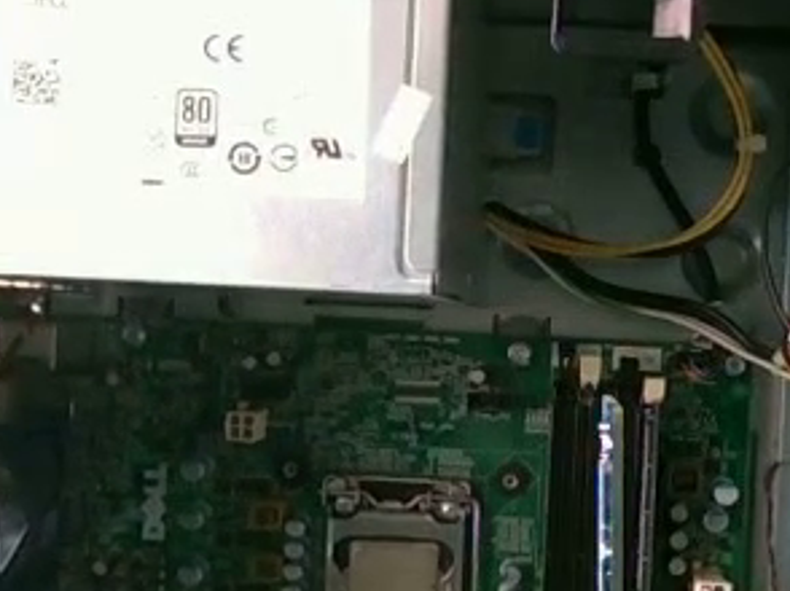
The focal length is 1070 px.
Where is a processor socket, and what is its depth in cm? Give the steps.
Position in the image: (399, 533)
Edges: (326, 576), (466, 576)
Span in pixels = 466 − 326 = 140 px
Physical span ≈ 4.7 cm
Depth = focal length × physical span ÷ span in pixels = 1070 × 4.7 ÷ 140 = 35.9 cm
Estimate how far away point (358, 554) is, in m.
0.358
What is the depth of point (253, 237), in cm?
22.0
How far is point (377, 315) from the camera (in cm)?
36.6
